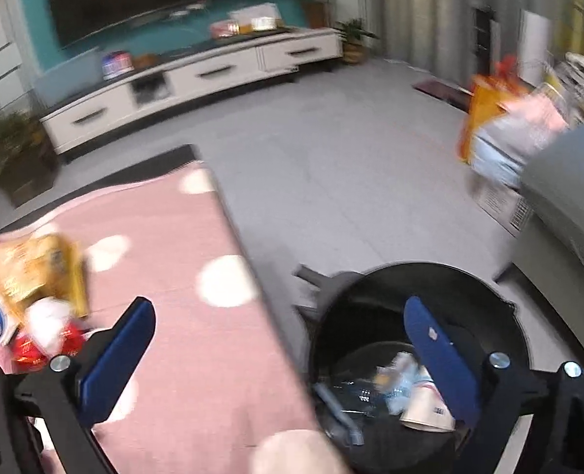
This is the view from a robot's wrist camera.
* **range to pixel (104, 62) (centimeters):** 135
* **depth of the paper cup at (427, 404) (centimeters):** 26
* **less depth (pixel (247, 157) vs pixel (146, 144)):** pixel (247, 157)
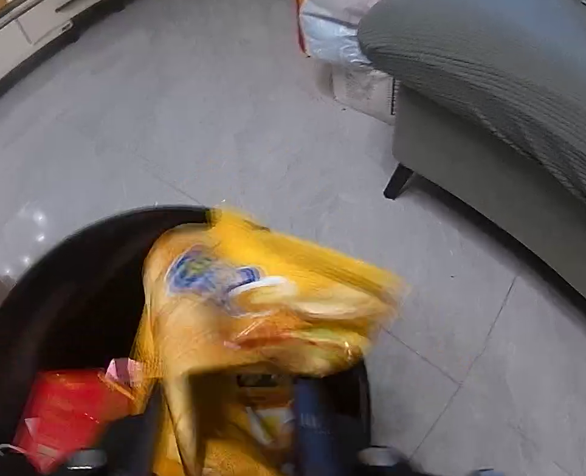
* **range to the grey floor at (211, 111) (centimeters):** 96
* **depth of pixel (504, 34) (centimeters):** 37
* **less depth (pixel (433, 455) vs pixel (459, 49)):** pixel (459, 49)
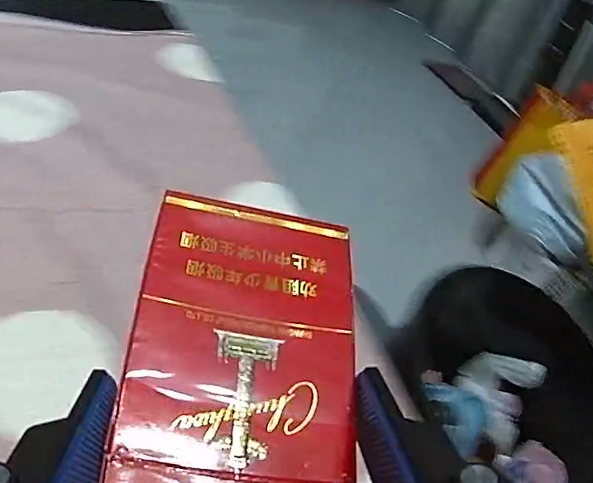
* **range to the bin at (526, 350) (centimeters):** 41
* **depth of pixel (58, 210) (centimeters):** 27
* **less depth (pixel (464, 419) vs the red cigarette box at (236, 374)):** red cigarette box at (236, 374)
